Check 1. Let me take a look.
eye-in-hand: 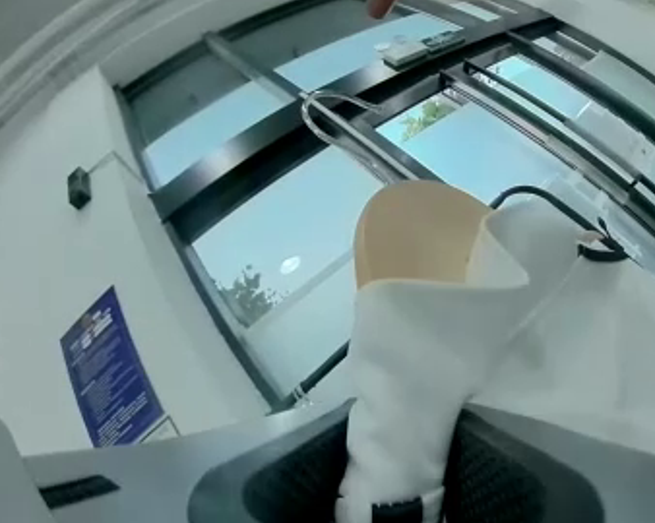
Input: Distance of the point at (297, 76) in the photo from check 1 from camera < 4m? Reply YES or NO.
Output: YES
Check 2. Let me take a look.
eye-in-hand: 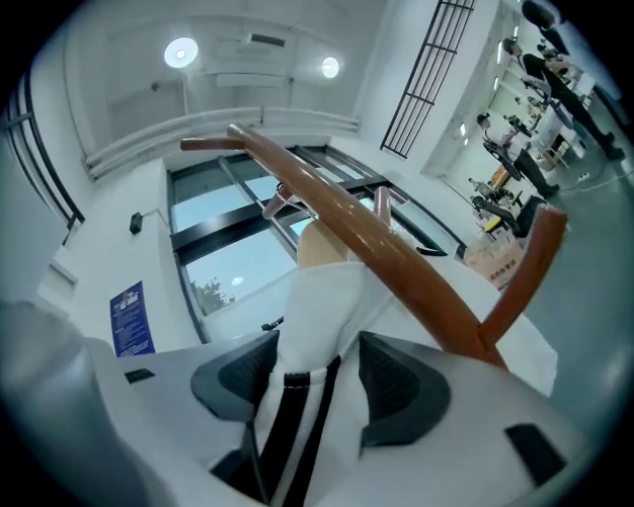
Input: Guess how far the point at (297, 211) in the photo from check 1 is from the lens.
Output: 1.31m
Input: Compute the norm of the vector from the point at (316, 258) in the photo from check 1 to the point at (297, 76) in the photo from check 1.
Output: 1.43m
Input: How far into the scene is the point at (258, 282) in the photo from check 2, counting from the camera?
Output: 1.15m
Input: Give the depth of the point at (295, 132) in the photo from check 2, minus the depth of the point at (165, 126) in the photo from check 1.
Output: 0.91m
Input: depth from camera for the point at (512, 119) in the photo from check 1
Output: 1.21m
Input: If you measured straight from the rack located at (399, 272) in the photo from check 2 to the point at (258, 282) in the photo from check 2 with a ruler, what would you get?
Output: 1.19m
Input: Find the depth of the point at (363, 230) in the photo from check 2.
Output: 0.11m
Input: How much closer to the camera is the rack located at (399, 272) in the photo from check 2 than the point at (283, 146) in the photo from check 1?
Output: 1.28m
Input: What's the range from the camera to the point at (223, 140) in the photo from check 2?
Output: 0.16m
